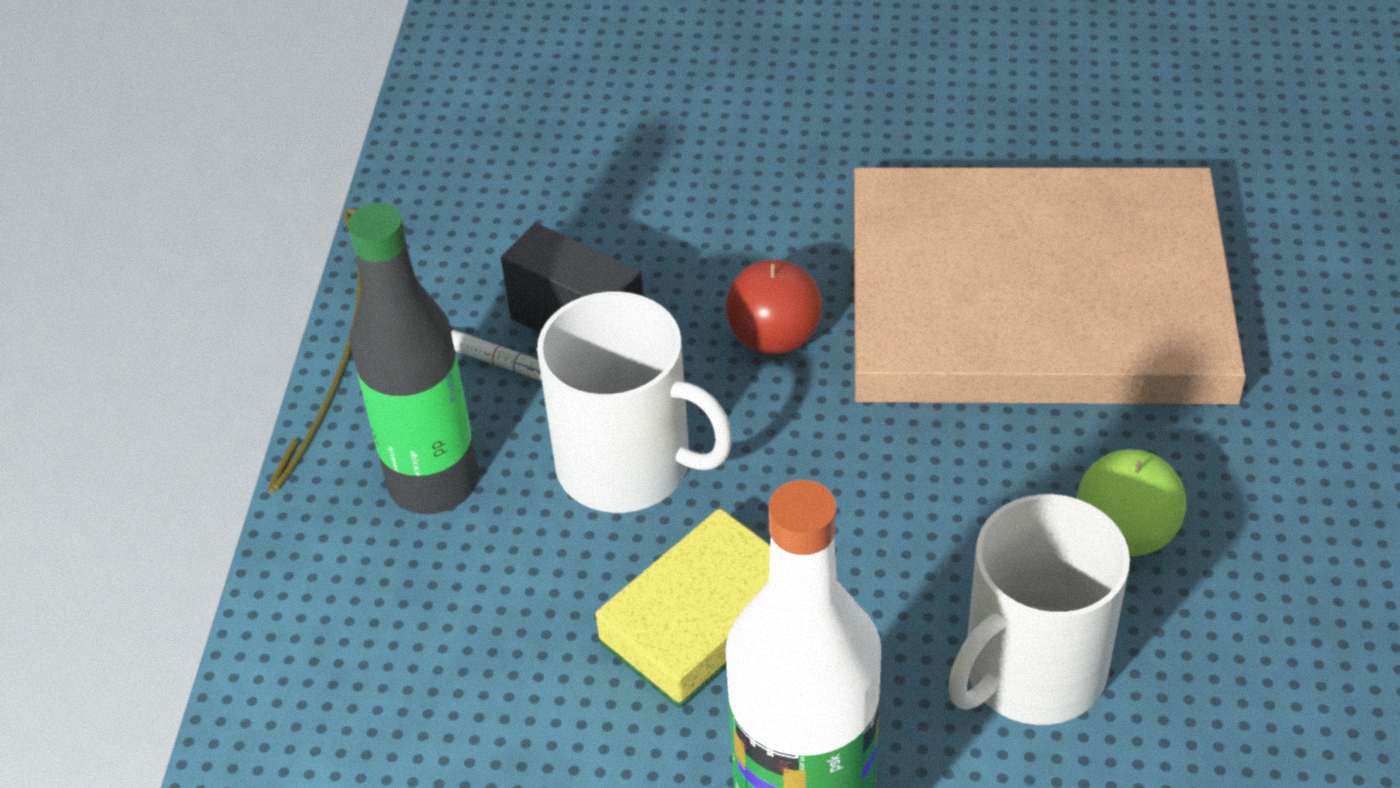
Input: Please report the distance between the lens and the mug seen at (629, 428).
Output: 1.25m
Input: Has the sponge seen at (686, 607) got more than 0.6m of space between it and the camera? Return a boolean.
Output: True
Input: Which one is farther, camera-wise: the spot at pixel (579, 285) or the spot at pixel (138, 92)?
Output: The spot at pixel (138, 92)
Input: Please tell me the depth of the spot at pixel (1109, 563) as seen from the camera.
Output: 1.17m
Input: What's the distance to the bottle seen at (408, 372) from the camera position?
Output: 1.21m
